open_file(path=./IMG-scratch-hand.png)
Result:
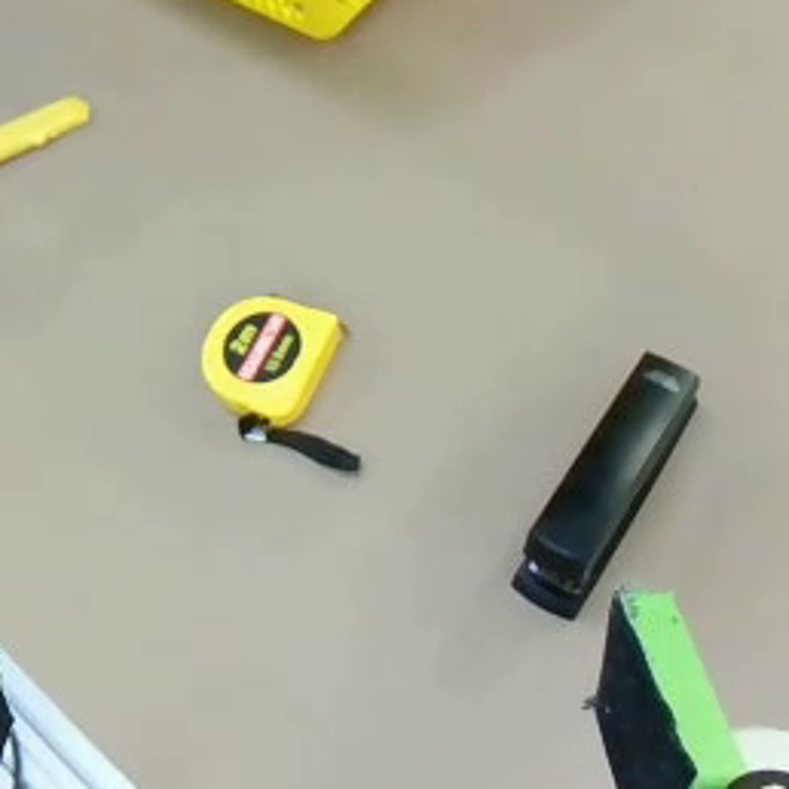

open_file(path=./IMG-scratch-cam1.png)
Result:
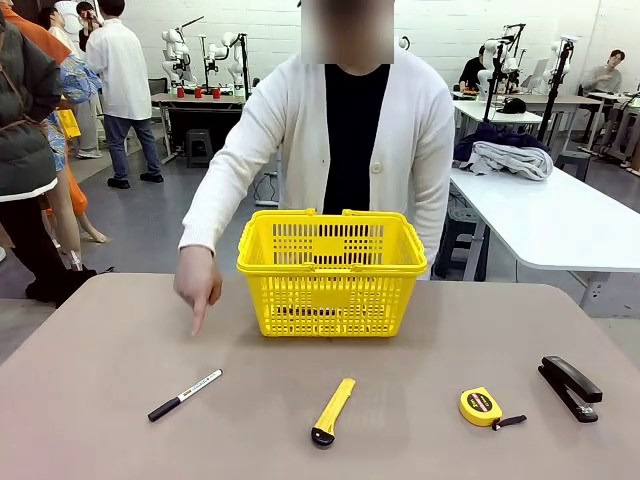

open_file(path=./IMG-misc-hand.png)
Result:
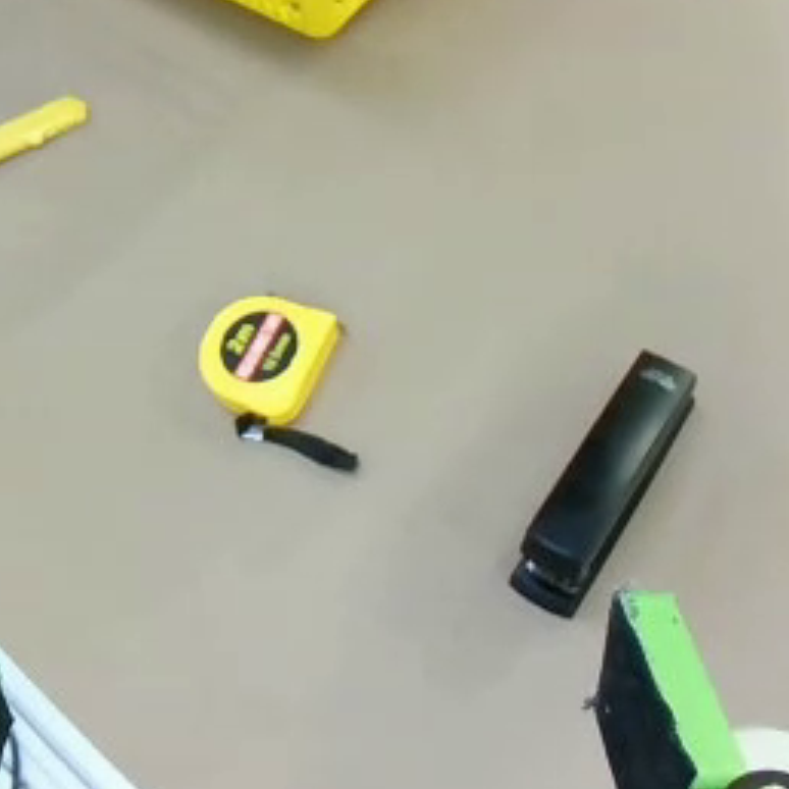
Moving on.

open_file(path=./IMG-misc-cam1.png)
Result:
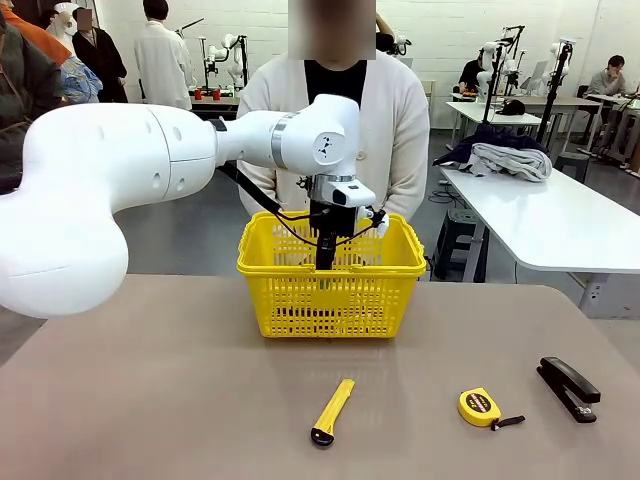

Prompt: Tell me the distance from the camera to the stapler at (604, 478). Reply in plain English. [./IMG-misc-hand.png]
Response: Looking through the camera, the stapler at (604, 478) is about 444 mm away.

